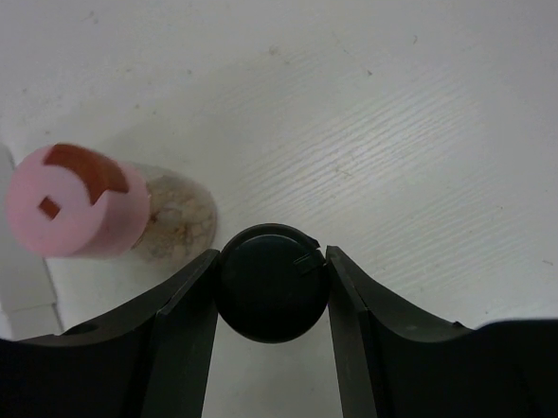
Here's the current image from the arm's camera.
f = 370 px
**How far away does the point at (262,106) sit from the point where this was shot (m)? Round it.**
Approximately 0.25 meters.

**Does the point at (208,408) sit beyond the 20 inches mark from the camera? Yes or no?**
no

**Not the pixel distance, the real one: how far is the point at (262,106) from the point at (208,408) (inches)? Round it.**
It comes to 8 inches.

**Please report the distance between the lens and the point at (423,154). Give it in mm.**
Estimated at 231 millimeters.

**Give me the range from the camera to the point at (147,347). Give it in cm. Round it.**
The camera is 7 centimeters from the point at (147,347).

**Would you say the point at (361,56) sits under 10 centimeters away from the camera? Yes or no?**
no

